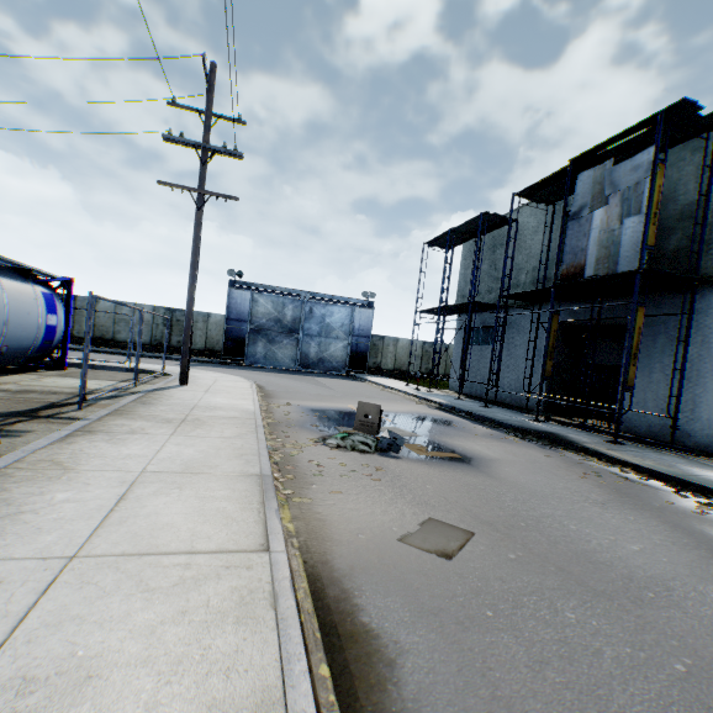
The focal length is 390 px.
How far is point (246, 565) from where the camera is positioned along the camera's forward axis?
9.34ft

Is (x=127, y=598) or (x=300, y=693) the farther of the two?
(x=127, y=598)

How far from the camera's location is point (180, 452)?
17.9 feet

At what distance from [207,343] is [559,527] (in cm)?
2867

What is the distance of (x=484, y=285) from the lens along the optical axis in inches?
892

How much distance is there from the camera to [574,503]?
5.73 m

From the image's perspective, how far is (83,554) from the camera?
2762 millimetres

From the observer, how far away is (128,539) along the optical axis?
3.03 m

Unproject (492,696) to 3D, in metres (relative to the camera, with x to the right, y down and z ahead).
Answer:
(0.77, 1.92, 2.16)

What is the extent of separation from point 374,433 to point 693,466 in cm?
711

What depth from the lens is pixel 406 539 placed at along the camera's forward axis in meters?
3.98

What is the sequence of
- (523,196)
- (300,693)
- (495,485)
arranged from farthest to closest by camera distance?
(523,196)
(495,485)
(300,693)

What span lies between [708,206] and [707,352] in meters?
4.32

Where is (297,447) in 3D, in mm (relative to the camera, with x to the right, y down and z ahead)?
(-1067, 1667, 7151)

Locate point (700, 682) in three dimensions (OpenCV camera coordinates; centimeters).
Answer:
(219, 208, 244)

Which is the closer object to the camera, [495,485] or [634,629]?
[634,629]

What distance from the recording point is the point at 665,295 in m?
12.8

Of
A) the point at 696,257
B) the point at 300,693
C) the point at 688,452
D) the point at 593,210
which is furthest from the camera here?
the point at 593,210

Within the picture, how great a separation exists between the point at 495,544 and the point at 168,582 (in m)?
3.15

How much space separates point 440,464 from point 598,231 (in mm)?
9642

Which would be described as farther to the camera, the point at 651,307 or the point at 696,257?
the point at 651,307

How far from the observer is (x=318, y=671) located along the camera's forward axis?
2.20 m

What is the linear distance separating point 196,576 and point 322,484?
280 centimetres
